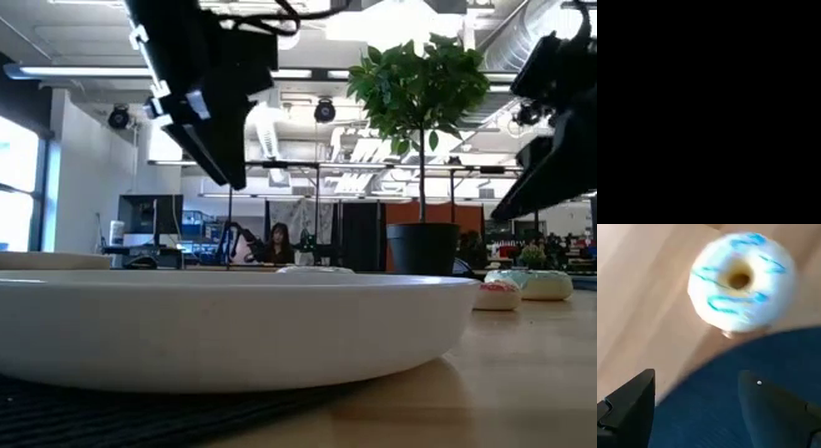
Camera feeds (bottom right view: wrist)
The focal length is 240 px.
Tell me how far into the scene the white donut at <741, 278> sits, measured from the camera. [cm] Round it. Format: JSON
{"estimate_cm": 21}
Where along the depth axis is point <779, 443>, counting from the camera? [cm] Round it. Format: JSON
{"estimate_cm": 8}
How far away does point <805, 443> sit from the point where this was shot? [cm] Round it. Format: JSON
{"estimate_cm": 6}
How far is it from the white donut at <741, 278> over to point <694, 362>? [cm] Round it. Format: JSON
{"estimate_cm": 8}
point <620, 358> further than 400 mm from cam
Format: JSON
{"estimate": false}
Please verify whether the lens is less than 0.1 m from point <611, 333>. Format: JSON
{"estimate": false}
